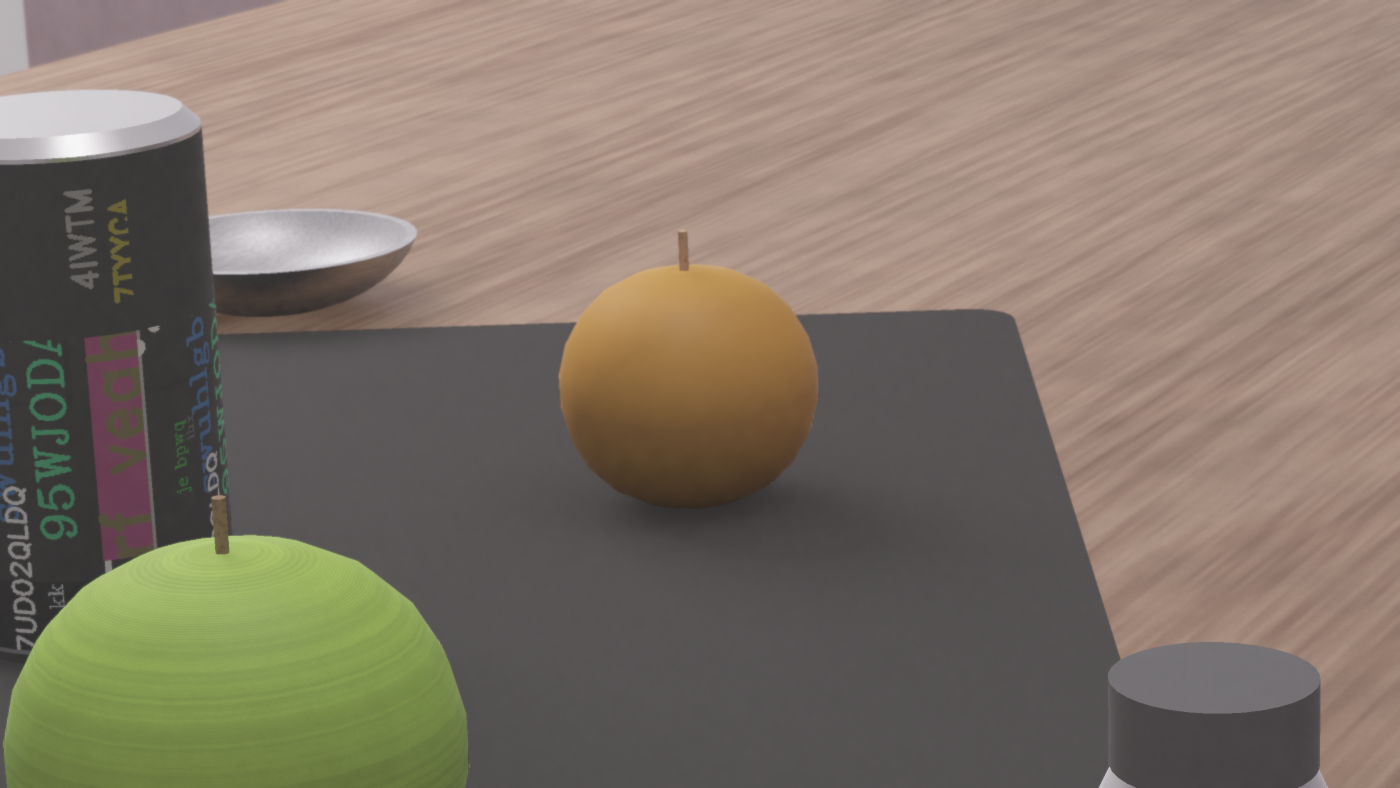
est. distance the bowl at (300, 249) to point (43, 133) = 396 millimeters
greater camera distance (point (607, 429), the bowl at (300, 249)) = The bowl at (300, 249)
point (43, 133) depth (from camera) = 780 millimeters
